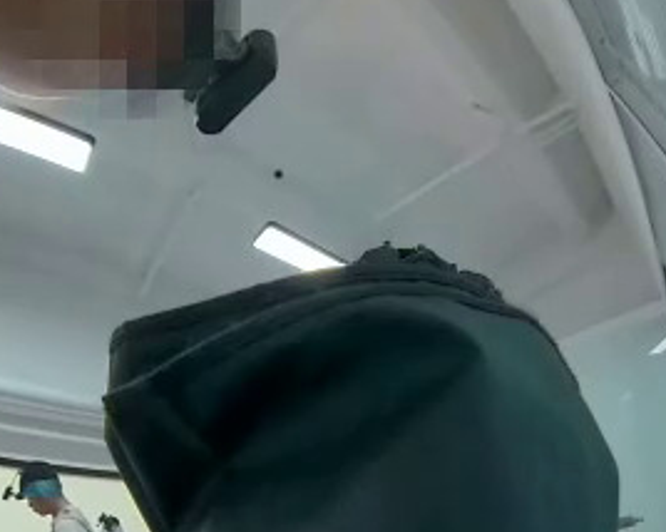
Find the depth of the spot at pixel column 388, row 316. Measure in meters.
I'd estimate 0.068 meters.

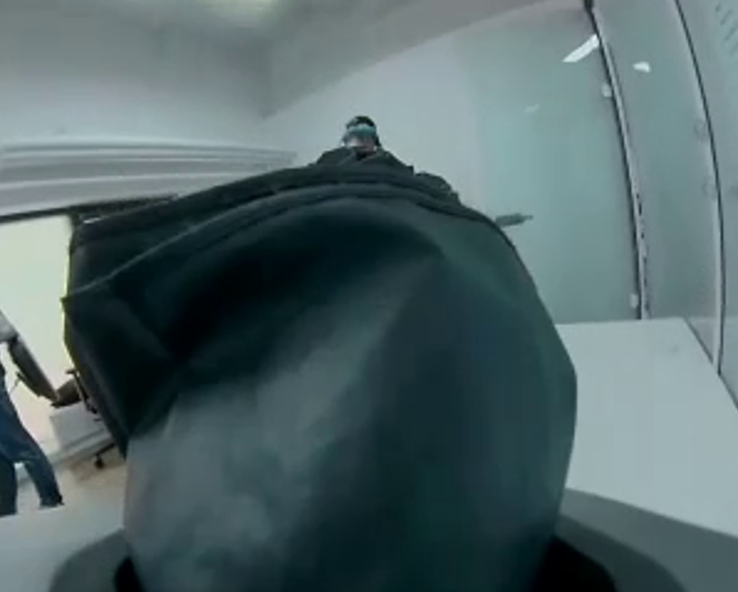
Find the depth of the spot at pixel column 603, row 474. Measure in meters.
I'd estimate 0.399 meters.

